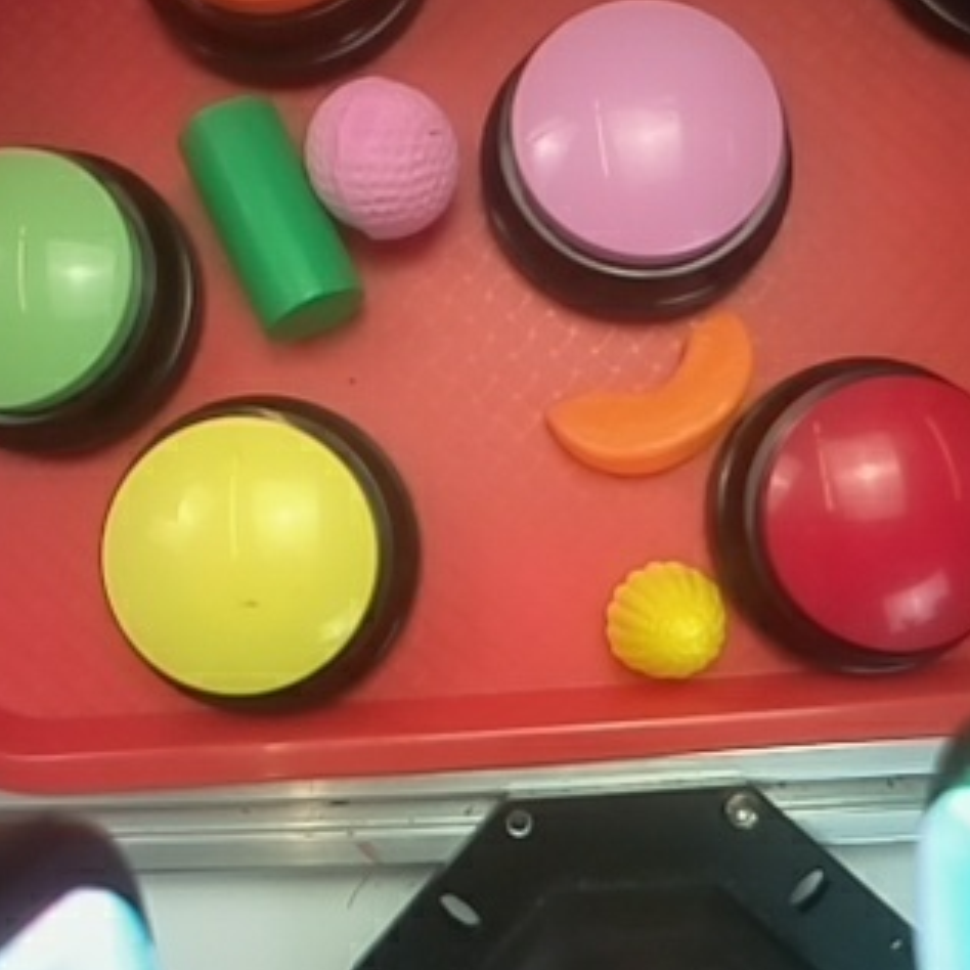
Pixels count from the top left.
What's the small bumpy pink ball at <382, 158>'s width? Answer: Just about 4.0 centimetres.
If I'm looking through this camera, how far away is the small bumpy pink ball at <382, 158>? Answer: 25.6 centimetres, roughly.
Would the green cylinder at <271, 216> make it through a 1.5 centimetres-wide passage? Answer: no
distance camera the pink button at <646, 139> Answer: About 26.0 centimetres from the camera.
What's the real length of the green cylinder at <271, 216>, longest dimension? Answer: Approximately 6.5 centimetres.
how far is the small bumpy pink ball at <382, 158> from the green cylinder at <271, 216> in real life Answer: Roughly 3.3 centimetres.
